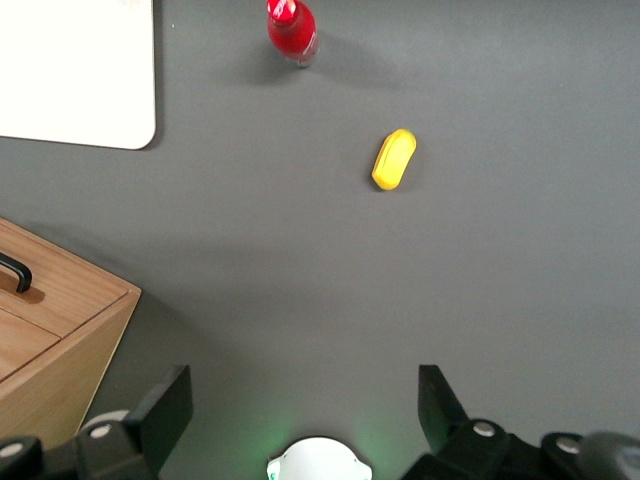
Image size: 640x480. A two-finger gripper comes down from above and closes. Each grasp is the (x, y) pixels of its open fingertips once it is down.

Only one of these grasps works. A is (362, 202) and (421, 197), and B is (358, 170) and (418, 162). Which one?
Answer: B

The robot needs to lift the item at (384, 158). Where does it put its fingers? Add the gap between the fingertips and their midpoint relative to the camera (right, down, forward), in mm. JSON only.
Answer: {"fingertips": [[372, 150], [409, 166]], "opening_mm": 56, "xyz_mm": [91, -113, 528]}

